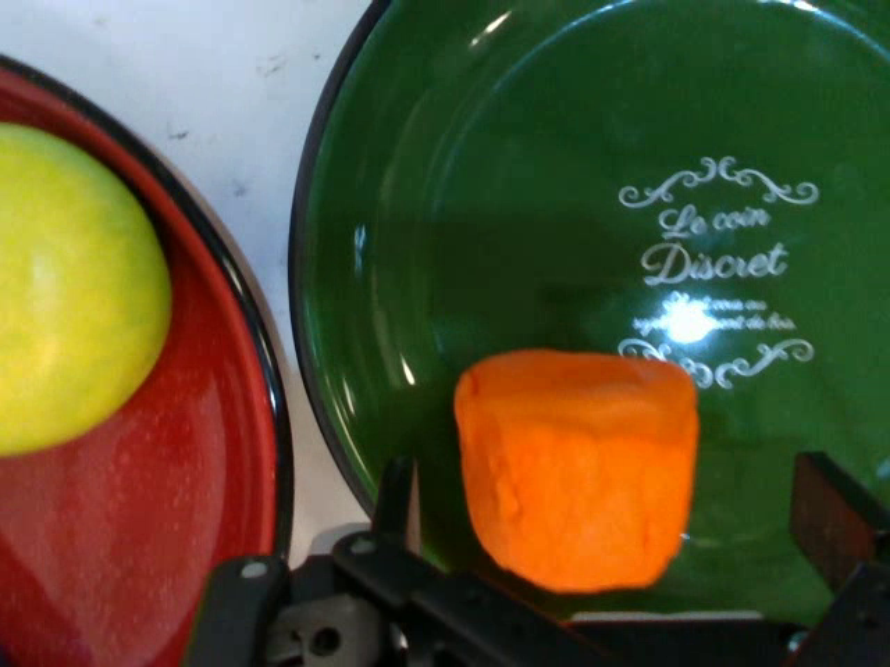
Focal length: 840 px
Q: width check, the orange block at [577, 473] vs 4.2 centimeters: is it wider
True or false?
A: True
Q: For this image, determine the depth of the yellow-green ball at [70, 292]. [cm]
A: 19.7 centimeters
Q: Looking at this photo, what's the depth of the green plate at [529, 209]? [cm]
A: 24.6 centimeters
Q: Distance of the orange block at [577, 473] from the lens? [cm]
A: 19.1 centimeters
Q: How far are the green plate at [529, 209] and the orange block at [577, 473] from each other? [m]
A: 0.088 meters
